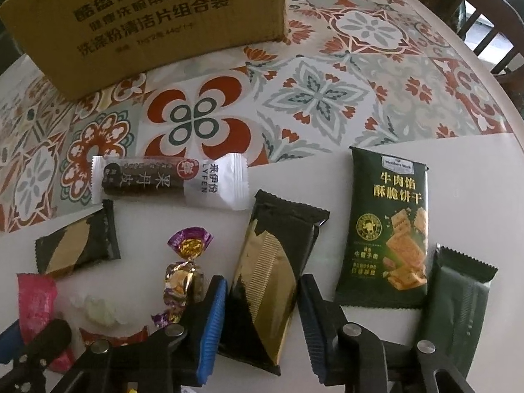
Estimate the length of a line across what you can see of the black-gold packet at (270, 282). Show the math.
Actual span ~ 2.9 cm
Endpoints: (235, 272), (296, 290)
Span in the image = sqrt((296 - 235)**2 + (290 - 272)**2) = 64 px
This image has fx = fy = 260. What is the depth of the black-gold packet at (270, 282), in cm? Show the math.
Depth = focal length * actual span / span in the image = 260 * 2.9 / 64 = 11.8 cm
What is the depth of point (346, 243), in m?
0.130
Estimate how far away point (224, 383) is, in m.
0.111
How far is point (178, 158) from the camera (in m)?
0.137
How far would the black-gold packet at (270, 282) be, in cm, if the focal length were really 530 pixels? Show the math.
Depth = focal length * actual span / span in the image = 530 * 2.9 / 64 = 24.0 cm
